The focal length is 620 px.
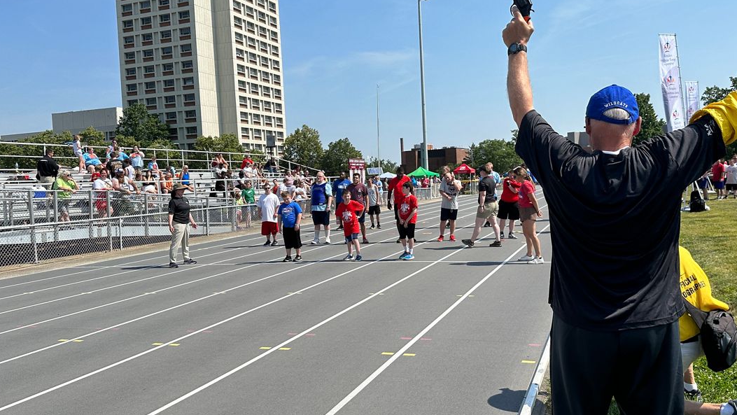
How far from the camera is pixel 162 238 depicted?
21.5 metres

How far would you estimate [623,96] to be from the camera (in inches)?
87.5

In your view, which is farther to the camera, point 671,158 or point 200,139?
point 200,139

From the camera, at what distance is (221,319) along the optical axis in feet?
27.8

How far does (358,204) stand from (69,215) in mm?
8787

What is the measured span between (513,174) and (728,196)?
18059mm

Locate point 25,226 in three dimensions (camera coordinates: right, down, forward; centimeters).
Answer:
(-866, 47, 1596)

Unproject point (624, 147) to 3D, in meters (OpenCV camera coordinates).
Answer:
(0.92, -0.22, 2.18)

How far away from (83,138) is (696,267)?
74478 millimetres

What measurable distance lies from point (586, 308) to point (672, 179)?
0.54m

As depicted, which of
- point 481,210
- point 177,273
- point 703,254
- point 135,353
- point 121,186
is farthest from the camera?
point 121,186

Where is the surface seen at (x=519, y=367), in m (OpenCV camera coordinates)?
(1.42, 1.49, 5.75)

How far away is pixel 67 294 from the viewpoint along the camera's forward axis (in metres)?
11.5

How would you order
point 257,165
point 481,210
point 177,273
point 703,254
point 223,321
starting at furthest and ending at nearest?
point 257,165, point 481,210, point 177,273, point 703,254, point 223,321

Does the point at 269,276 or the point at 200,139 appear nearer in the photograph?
the point at 269,276

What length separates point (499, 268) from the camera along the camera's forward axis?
38.6 feet

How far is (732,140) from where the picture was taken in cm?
218

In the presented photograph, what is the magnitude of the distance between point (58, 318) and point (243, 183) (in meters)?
19.2

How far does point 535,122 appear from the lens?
2.31 meters

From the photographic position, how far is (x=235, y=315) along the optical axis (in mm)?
8662

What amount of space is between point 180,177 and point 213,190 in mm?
3385

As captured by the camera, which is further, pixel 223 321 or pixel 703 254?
pixel 703 254

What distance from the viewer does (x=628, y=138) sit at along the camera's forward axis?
221 cm
